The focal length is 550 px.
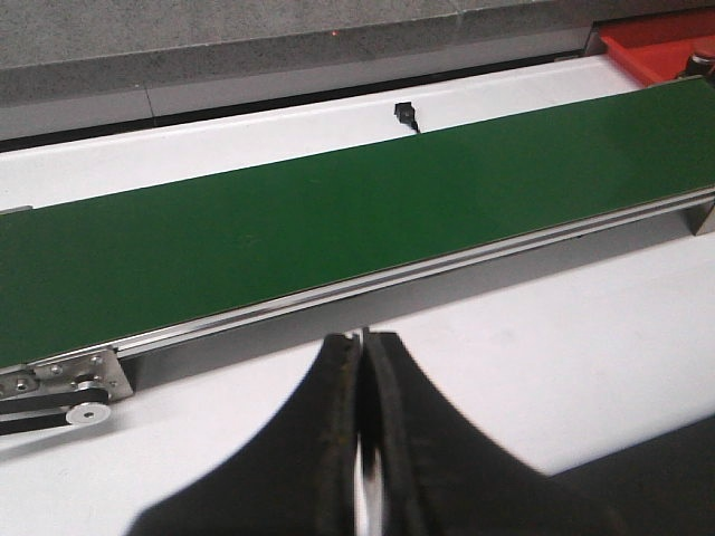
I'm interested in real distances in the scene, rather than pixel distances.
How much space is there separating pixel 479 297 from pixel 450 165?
0.402 feet

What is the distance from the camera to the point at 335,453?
72 mm

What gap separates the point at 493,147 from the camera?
51.9cm

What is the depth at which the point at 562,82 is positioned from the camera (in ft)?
2.399

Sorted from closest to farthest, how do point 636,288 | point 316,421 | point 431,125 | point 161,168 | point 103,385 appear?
point 316,421 < point 103,385 < point 636,288 < point 161,168 < point 431,125

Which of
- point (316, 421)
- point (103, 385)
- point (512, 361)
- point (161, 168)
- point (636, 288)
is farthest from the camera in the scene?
point (161, 168)

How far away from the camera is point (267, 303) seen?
15.72 inches

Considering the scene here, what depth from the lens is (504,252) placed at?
456mm

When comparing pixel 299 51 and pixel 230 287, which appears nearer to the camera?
pixel 230 287

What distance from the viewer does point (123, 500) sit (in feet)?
1.209

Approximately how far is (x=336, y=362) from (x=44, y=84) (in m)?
0.587

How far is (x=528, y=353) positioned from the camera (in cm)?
45.2

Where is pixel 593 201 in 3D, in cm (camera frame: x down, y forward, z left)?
(-3.6, 47.3, -20.2)

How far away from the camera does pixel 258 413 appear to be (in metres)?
0.412

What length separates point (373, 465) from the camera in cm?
9.9

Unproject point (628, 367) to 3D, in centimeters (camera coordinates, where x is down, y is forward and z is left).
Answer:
(10.0, 44.5, -21.8)

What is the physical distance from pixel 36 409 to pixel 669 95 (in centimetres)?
64.1

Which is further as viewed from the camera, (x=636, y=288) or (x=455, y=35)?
(x=455, y=35)

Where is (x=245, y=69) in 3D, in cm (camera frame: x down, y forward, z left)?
(-19.6, 62.2, 12.8)

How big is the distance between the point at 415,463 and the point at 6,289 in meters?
0.419

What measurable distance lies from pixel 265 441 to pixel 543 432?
0.382 metres

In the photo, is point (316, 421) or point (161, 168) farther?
point (161, 168)

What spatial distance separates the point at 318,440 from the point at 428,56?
2.206 ft
